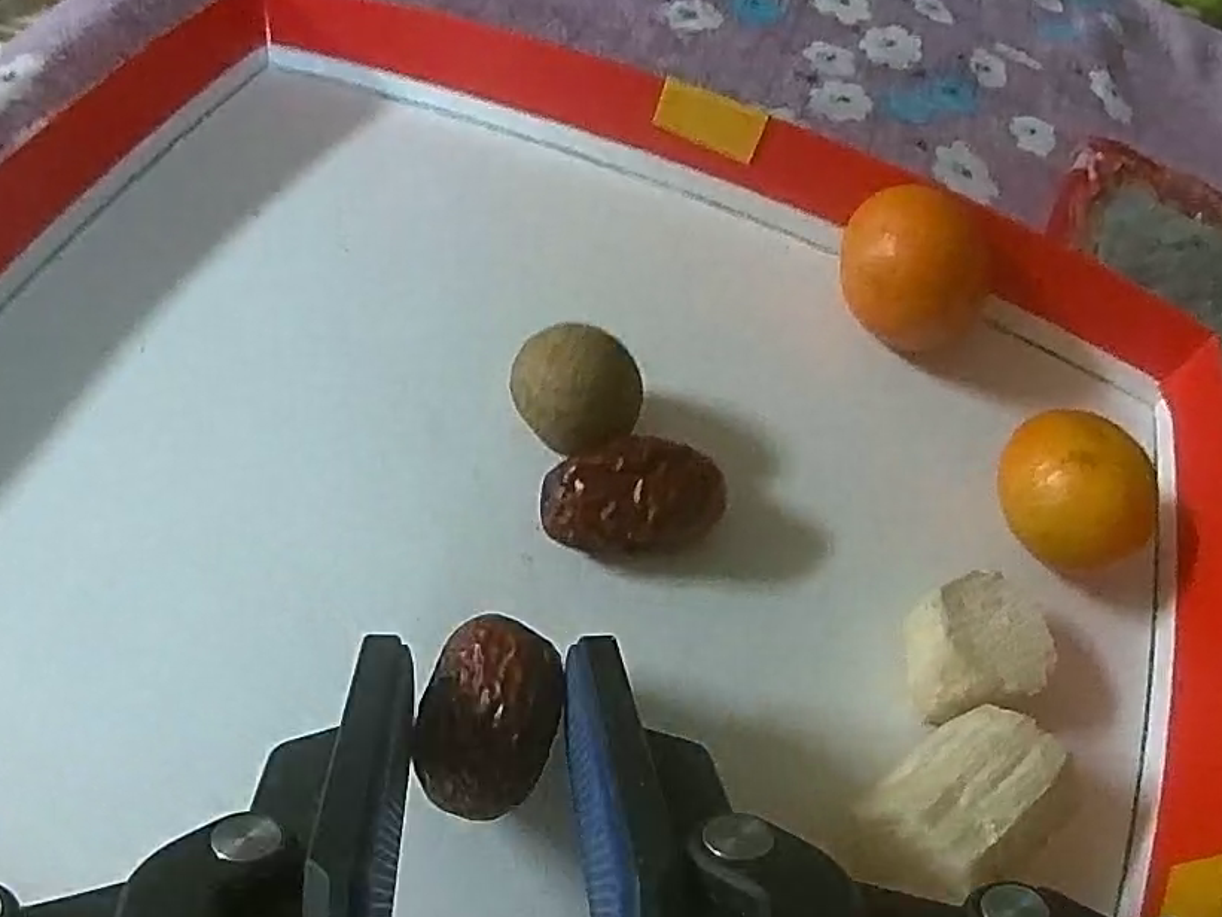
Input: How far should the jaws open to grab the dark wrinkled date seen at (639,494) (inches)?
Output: 0.8
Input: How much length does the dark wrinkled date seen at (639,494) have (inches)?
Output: 1.2
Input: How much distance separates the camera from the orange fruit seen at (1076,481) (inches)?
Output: 5.5
